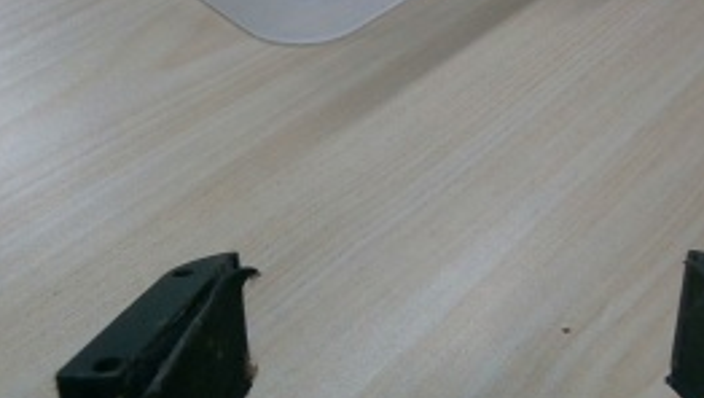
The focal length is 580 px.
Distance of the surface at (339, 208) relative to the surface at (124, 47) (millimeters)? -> 108
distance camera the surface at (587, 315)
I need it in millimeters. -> 142
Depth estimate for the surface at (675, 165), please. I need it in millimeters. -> 172
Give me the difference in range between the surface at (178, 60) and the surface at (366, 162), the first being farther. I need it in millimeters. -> 36
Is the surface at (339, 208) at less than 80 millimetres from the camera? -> No
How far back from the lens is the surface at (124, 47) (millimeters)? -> 220
